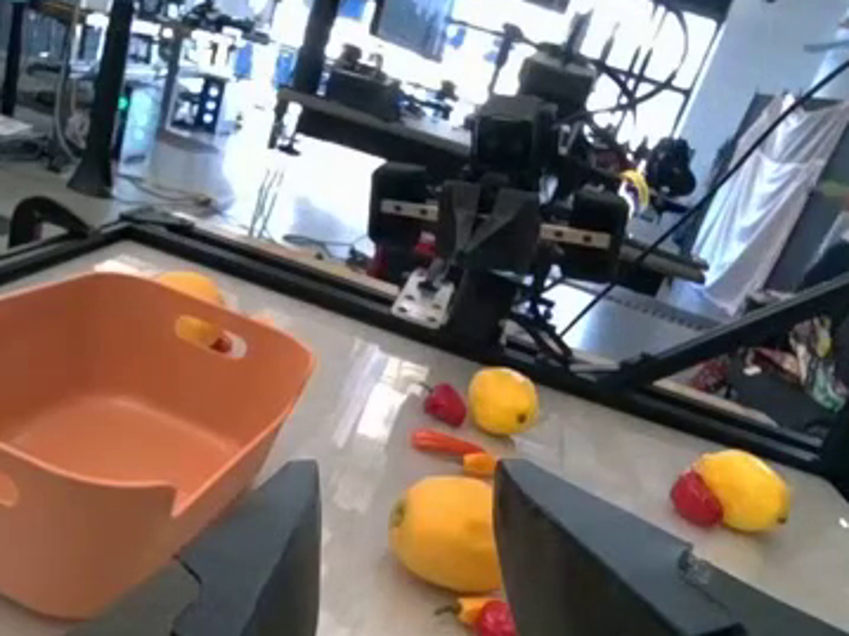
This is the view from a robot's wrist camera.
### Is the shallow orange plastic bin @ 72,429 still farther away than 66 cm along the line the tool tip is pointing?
No

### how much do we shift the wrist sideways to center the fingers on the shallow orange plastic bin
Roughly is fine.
Measured left/right from the fingertips, the shallow orange plastic bin sits 16 cm to the left.

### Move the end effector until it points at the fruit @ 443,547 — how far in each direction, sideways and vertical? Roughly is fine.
The horizontal and vertical correction to target the fruit @ 443,547 is 4 cm to the right and 15 cm down.

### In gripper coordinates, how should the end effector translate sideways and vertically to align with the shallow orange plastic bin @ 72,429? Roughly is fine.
The in-plane displacement from the gripper axis to the shallow orange plastic bin @ 72,429 amounts to 16 cm to the left and 12 cm down.

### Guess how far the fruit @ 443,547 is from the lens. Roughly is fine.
The scene depth at the fruit @ 443,547 is 37 cm.

